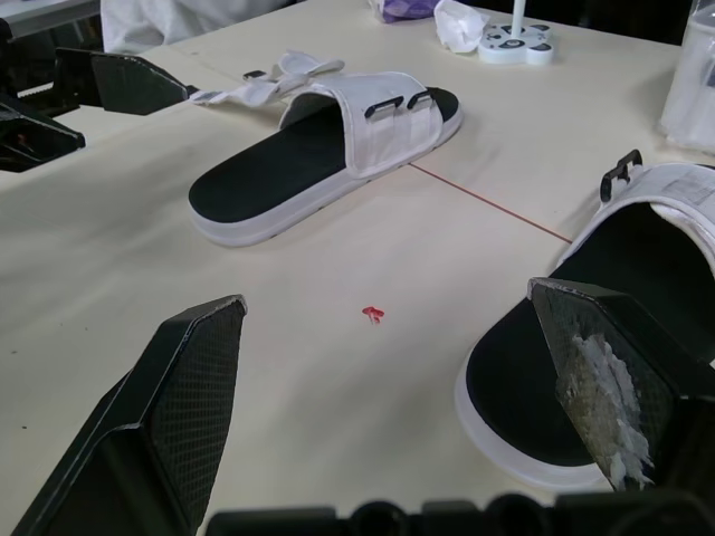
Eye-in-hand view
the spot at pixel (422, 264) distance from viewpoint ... 0.261 m
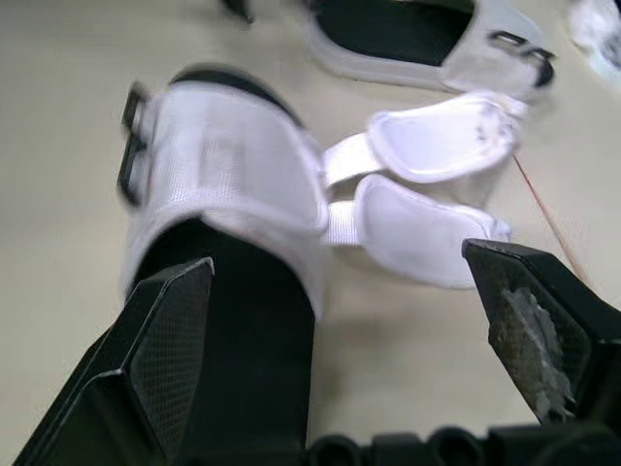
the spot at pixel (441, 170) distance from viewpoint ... 0.185 m
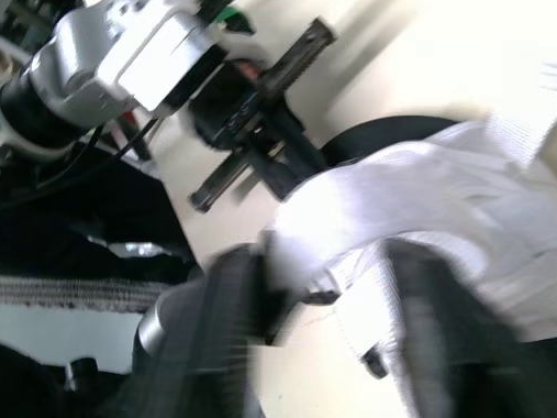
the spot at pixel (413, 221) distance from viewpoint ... 0.104 m
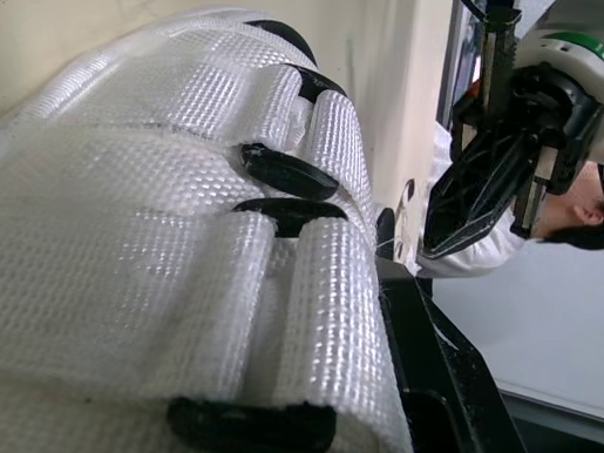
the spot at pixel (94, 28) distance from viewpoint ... 0.090 m
